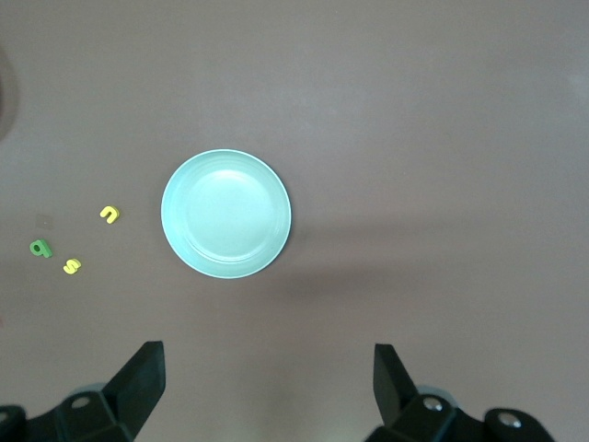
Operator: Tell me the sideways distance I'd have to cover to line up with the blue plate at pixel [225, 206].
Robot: 0.096 meters left
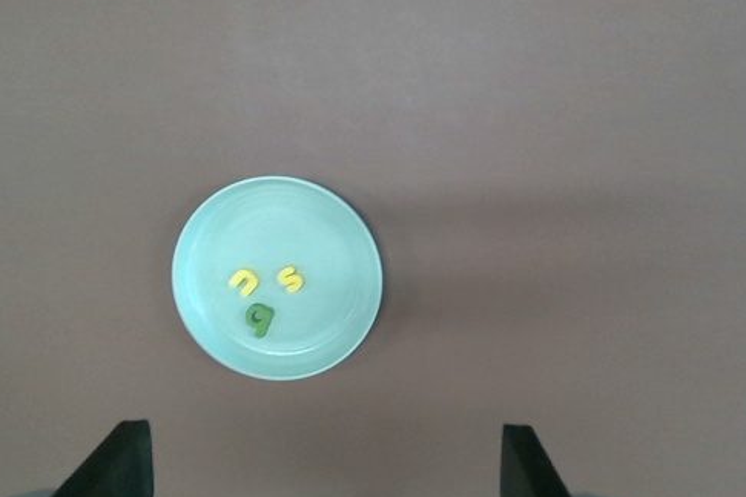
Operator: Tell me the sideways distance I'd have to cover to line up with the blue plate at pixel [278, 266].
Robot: 0.076 meters left
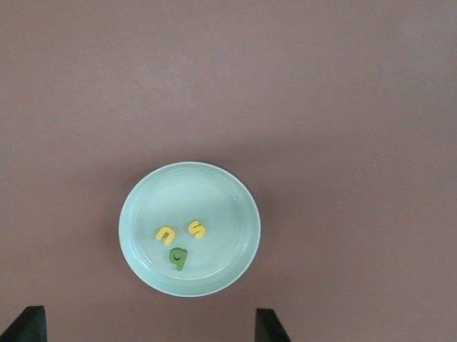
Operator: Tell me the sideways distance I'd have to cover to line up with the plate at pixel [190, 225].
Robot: 0.033 meters right
